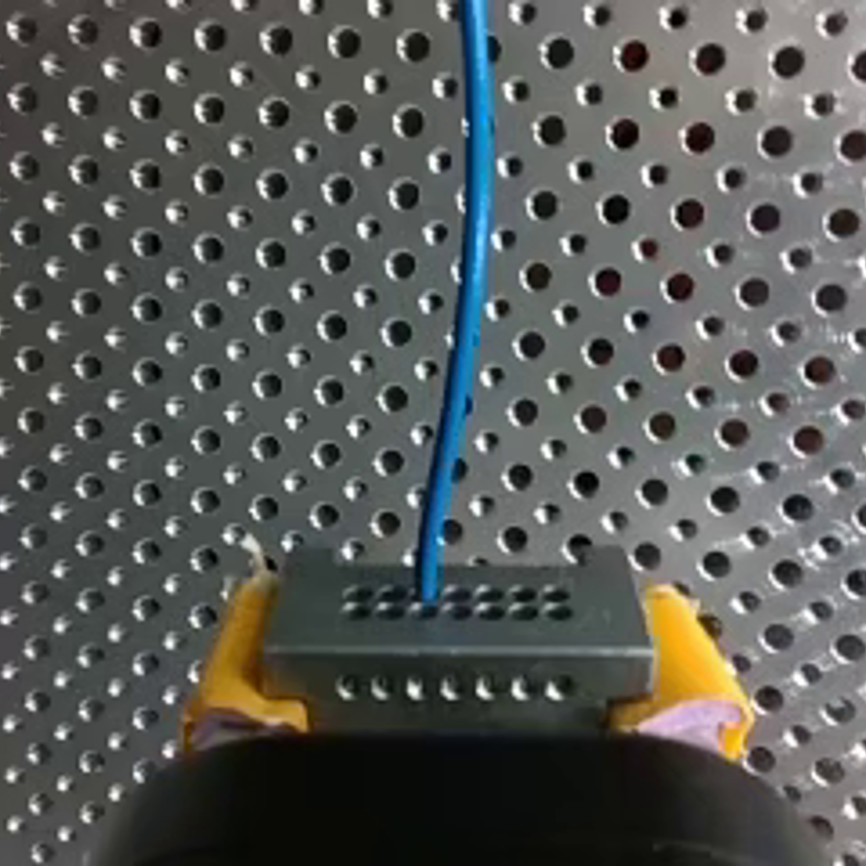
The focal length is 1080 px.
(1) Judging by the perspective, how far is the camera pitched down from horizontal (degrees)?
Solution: 73 deg.
